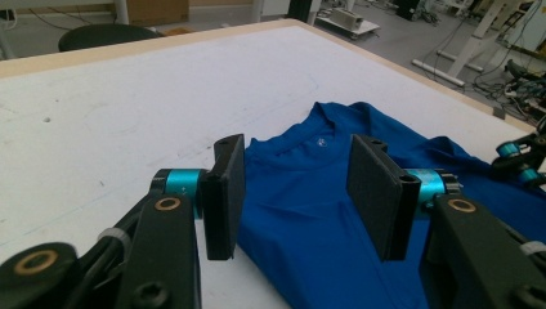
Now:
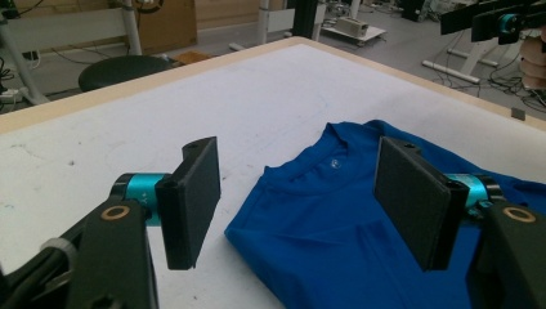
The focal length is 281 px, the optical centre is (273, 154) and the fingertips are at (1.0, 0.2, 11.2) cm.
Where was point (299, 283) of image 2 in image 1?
[278, 251]
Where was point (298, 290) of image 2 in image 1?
[276, 256]
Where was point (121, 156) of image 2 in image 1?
[102, 117]
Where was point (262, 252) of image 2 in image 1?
[243, 218]
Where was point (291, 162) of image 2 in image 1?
[278, 138]
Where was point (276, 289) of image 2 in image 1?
[254, 253]
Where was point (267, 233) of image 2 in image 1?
[250, 202]
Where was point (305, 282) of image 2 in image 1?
[285, 249]
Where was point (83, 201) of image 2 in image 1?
[58, 159]
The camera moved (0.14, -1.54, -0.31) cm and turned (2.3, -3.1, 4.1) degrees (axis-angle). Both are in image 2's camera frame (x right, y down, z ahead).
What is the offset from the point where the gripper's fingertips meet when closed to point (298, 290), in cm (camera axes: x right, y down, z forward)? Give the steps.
Same point in image 1: (276, 256)
Lens distortion: small
With the camera's turn undone = (276, 256) rotated by (-2.3, 3.1, -4.1) degrees = (299, 268)
Parallax in y = 268 - 290 = -22 px
Pixels from centre = 268 - 154 = 114 px
Depth = (focal length * move down - pixels from centre * move ahead) / parallax = (281 * (-1.54) - 114 * (-0.31)) / (-22) = (-432.74 - (-35.34)) / (-22) = -397.4 / (-22) = 18.1 cm
Right of the camera = (x - centre x) * depth / focal length = (298 - 273) * 18.1 / 281 = 1.6 cm
Down from the camera = (y - centre y) * depth / focal length = (290 - 154) * 18.1 / 281 = 8.8 cm
From the fingertips = (right, down, depth) - fingertips = (1.6, 8.8, 18.1) - (1.0, 0.2, 11.2) = (0.6, 8.6, 6.9) cm
Between the fingers? no
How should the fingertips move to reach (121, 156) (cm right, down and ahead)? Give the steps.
Same point in image 1: (102, 117)
Lens distortion: small
With the camera's turn undone = (102, 117) rotated by (-2.3, 3.1, -4.1) degrees = (121, 141)
Parallax in y = 141 - 156 = -15 px
Pixels from centre = 141 - 154 = -13 px
Depth = (focal length * move down - pixels from centre * move ahead) / parallax = (281 * (-1.54) - (-13) * (-0.31)) / (-15) = (-432.74 - 4.03) / (-15) = -436.77 / (-15) = 29.1 cm
Right of the camera = (x - centre x) * depth / focal length = (121 - 273) * 29.1 / 281 = -15.7 cm
Down from the camera = (y - centre y) * depth / focal length = (156 - 154) * 29.1 / 281 = 0.2 cm
From the fingertips = (right, down, depth) - fingertips = (-15.7, 0.2, 29.1) - (1.0, 0.2, 11.2) = (-16.7, 0.0, 17.9) cm
Between the fingers? no
